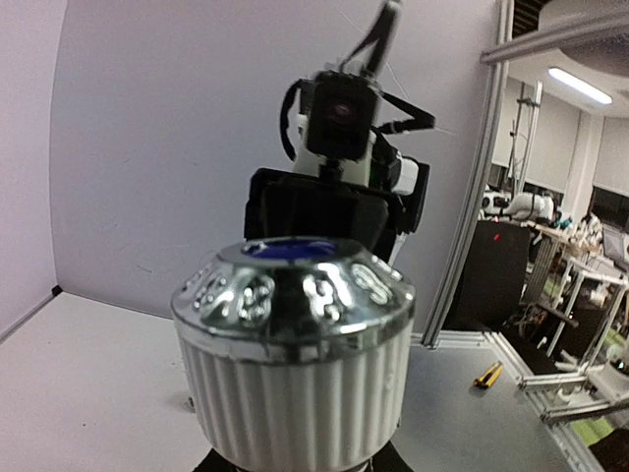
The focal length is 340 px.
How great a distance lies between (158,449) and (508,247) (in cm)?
148.0

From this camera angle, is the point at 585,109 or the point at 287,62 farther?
the point at 585,109

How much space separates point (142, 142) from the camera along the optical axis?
679 millimetres

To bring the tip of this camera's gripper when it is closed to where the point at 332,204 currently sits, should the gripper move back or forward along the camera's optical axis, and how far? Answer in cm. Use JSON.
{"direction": "forward", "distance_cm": 10.5}

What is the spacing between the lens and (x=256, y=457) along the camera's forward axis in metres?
0.06

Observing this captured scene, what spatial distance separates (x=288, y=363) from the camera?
0.06 m

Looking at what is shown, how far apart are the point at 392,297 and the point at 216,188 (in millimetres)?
691

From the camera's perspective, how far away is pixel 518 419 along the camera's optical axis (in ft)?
1.81

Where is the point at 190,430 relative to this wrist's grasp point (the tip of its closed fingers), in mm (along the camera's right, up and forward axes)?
(-197, -288, 383)

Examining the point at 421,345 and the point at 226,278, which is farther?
the point at 421,345

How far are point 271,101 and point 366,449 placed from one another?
67.9 centimetres

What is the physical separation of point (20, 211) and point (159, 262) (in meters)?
0.39

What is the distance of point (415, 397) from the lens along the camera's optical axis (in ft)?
2.04

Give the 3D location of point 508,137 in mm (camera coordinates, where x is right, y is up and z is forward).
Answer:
(1772, 811, 2487)

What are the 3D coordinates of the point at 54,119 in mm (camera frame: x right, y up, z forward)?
(-638, 280, 652)

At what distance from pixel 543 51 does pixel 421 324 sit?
0.69m

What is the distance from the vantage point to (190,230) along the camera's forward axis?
74.1 cm

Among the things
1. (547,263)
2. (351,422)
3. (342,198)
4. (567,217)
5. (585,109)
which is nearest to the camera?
(351,422)

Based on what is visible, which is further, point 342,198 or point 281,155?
point 281,155

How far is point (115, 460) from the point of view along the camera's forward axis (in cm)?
37.2

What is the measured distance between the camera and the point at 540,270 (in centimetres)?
235.3

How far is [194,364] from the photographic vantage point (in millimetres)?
62

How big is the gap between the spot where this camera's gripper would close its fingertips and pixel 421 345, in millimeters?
821

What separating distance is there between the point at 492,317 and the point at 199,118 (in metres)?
1.44

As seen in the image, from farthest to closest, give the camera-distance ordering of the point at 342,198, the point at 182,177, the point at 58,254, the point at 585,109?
1. the point at 585,109
2. the point at 58,254
3. the point at 182,177
4. the point at 342,198

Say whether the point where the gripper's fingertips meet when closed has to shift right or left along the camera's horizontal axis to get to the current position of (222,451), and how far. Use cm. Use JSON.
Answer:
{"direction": "left", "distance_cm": 2.0}

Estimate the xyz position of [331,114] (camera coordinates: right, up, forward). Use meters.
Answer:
(0.013, 0.061, 0.169)
